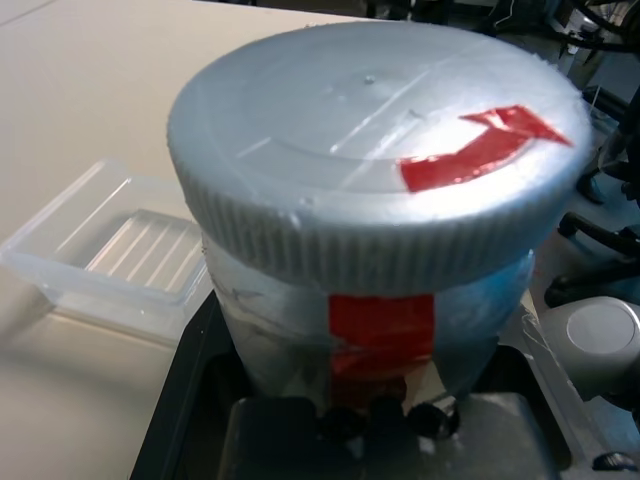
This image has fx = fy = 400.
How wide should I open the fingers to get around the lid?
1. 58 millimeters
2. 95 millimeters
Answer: 1. 58 millimeters
